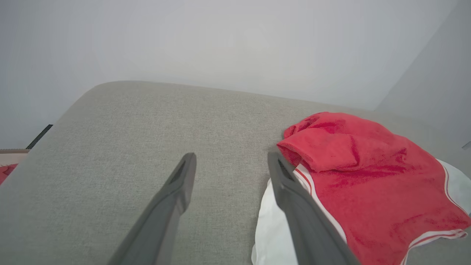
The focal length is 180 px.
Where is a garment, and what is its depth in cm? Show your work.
Position in the image: (376, 181)
Edge pixels: (335, 113), (430, 241)
Apparent span = sqrt((430 - 335)^2 + (241 - 113)^2) = 159 px
True span: about 24.8 cm
Depth = focal length * true span / apparent span = 180 * 24.8 / 159 = 28.1 cm
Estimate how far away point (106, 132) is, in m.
0.305
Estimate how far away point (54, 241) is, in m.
0.187
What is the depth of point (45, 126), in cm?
69.6
